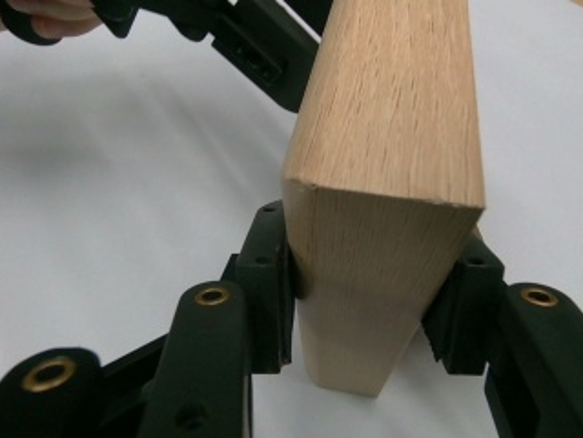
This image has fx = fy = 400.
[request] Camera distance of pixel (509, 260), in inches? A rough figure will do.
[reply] 7
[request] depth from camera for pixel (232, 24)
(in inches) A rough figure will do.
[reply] 5
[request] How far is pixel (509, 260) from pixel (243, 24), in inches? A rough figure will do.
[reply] 6
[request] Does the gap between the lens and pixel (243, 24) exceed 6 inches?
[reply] No.
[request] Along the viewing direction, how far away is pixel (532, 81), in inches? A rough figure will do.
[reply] 10
